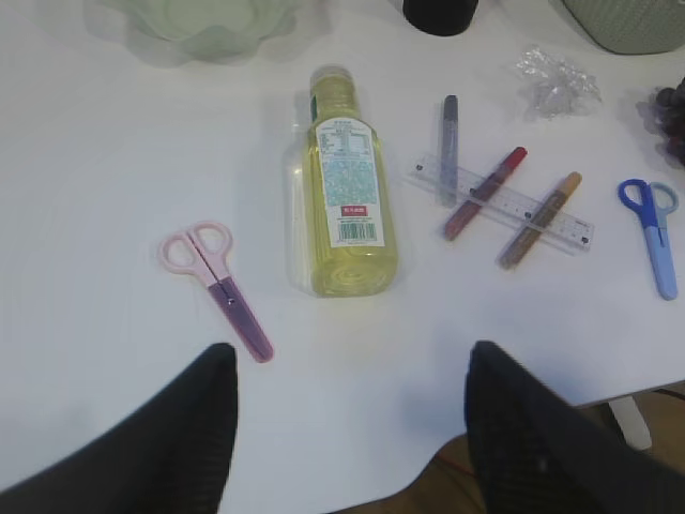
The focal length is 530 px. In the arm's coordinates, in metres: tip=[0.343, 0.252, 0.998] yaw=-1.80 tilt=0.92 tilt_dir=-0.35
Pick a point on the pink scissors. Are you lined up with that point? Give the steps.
Pink scissors: pixel (208, 267)
Spot straight below the gripper: (286, 493)
Offset right in the image ≈ -0.069 m
Offset up in the image ≈ 0.151 m
Image right, in the arm's axes = (cos(yaw), sin(yaw)) = (cos(-1.80), sin(-1.80)) = (-0.227, -0.974)
Image up, in the arm's axes = (-sin(yaw), cos(yaw)) = (0.974, -0.227)
Move = offset right * image right + offset up * image up = -0.069 * (-0.227, -0.974) + 0.151 * (0.974, -0.227) = (0.163, 0.033) m
Target = tip + move = (0.343, 0.252) + (0.163, 0.033) = (0.506, 0.285) m
Distance to move = sqrt(0.163^2 + 0.033^2) = 0.166 m
Lined up (within 0.02 m)? 0.166 >= 0.02, so no
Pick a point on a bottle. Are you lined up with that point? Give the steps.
Bottle: pixel (353, 246)
Spot straight below the gripper: (286, 493)
Offset right in the image ≈ 0.031 m
Offset up in the image ≈ 0.143 m
Image right, in the arm's axes = (cos(yaw), sin(yaw)) = (cos(-1.80), sin(-1.80)) = (-0.227, -0.974)
Image up, in the arm's axes = (-sin(yaw), cos(yaw)) = (0.974, -0.227)
Move = offset right * image right + offset up * image up = 0.031 * (-0.227, -0.974) + 0.143 * (0.974, -0.227) = (0.132, -0.063) m
Target = tip + move = (0.343, 0.252) + (0.132, -0.063) = (0.475, 0.189) m
Distance to move = sqrt(0.132^2 + (-0.063)^2) = 0.146 m
Lined up (within 0.02 m)? 0.146 >= 0.02, so no
